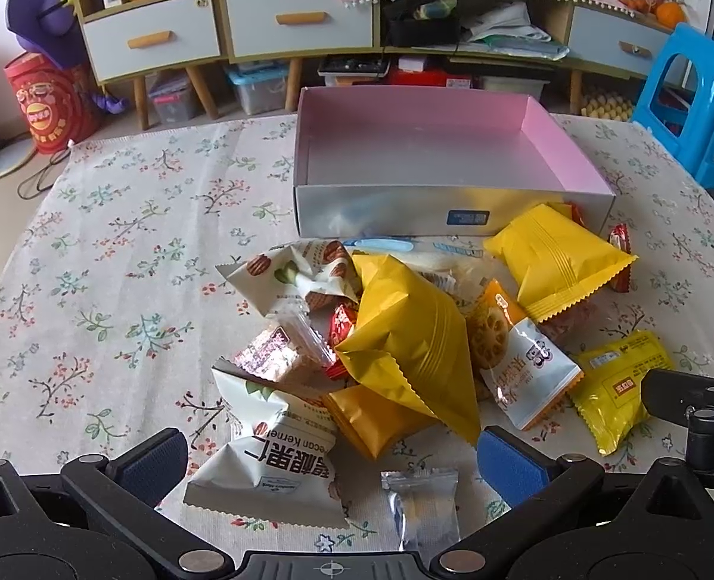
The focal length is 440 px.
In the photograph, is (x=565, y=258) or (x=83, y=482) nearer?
(x=83, y=482)

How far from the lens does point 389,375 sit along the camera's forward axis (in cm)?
17.3

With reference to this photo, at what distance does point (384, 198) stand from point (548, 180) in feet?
0.643

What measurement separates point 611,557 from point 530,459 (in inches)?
1.98

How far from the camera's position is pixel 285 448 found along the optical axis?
0.582 feet

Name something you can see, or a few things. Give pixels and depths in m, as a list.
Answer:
- empty pink box (559,145): 0.388 m

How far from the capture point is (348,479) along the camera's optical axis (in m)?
0.212

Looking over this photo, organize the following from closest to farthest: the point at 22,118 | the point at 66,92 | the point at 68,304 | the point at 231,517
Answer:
the point at 231,517
the point at 68,304
the point at 66,92
the point at 22,118

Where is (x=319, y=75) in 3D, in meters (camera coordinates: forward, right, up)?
(1.108, -0.096, 0.585)

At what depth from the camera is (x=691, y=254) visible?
335 mm

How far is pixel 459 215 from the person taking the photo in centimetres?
31.6

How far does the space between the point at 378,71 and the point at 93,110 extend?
88.5 centimetres

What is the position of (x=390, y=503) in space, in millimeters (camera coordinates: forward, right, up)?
(202, 17, -106)

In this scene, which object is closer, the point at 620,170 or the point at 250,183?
the point at 250,183

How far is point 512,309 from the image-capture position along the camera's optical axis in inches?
8.95

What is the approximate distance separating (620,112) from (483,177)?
1245 millimetres

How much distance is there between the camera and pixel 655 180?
0.421 metres

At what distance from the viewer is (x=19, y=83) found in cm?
95.7
